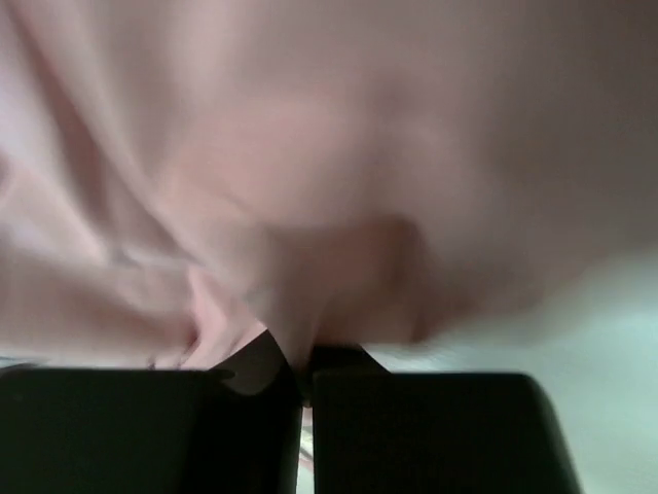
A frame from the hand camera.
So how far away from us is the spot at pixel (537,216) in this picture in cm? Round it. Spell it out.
Ten centimetres.

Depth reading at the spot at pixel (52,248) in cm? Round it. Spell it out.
Seventeen centimetres.

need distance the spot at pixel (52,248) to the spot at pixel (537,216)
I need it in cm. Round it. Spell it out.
Eighteen centimetres.

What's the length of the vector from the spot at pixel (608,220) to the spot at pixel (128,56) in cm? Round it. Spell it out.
Thirteen centimetres.

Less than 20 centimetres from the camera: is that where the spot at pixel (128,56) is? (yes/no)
Yes.

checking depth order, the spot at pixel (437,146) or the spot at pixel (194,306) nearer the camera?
The spot at pixel (437,146).

